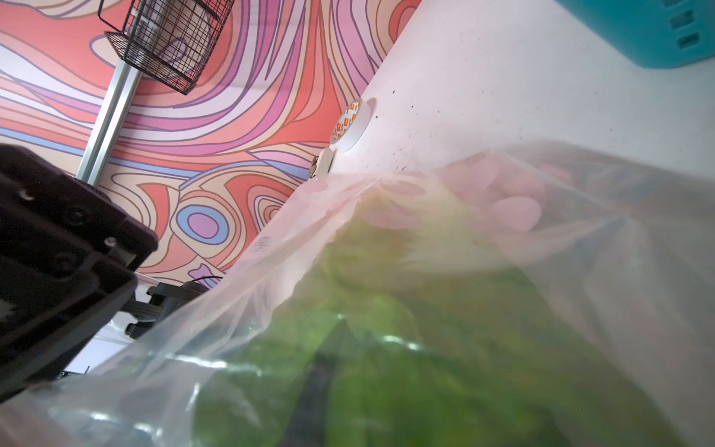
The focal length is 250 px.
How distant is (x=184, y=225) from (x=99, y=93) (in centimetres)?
28.0

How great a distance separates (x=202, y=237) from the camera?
2.061ft

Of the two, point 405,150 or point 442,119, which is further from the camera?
point 405,150

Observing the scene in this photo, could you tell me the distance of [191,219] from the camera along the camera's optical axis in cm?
60.5

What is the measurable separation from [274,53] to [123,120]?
1.045 ft

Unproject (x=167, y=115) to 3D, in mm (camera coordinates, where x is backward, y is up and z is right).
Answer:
(-511, 204, -363)

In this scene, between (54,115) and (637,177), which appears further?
(54,115)

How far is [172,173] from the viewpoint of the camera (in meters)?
0.555

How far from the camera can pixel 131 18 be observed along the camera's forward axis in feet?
1.385

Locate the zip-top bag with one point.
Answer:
[581,271]

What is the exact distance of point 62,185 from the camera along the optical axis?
103mm

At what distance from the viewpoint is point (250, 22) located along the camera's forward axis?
485 mm

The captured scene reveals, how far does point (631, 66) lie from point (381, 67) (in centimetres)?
42.9

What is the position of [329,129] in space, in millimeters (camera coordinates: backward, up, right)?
(-599, 209, -39)

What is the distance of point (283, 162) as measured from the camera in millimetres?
605

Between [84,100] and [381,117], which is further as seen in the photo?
[84,100]

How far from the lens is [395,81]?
0.404 m

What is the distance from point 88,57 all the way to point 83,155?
0.173 metres
